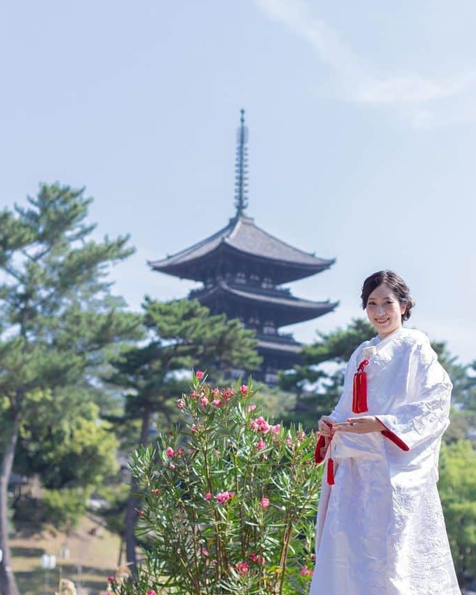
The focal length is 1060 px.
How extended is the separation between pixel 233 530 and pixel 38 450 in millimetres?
27368

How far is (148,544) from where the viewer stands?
18.7ft

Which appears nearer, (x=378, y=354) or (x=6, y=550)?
(x=378, y=354)

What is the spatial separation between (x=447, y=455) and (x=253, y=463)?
2385 centimetres

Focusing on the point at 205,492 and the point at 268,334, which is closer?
the point at 205,492

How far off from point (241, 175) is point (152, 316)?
17.5 m

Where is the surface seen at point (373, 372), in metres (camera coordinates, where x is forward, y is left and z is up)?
(4.05, -0.51, -0.29)

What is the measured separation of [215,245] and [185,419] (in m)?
33.3

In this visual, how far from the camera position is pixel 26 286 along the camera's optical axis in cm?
2853

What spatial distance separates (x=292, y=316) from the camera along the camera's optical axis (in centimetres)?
3849

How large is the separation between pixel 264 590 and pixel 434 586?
161 cm

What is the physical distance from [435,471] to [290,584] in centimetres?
165

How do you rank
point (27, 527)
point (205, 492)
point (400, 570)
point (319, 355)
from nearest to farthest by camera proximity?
point (400, 570) < point (205, 492) < point (319, 355) < point (27, 527)

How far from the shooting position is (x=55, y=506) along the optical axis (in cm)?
3168

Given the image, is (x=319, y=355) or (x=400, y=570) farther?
(x=319, y=355)

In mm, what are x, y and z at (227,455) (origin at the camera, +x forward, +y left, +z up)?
(5506, 54, -814)

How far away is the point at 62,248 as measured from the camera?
95.3ft

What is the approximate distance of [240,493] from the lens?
5326 millimetres

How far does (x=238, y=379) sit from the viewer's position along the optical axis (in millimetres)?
6023

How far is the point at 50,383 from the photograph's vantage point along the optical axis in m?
27.1

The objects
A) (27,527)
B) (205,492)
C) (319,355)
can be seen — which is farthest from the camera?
(27,527)

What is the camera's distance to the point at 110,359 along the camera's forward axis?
1074 inches

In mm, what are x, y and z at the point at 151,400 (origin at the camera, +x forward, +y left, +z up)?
(26714, 2156, -2567)
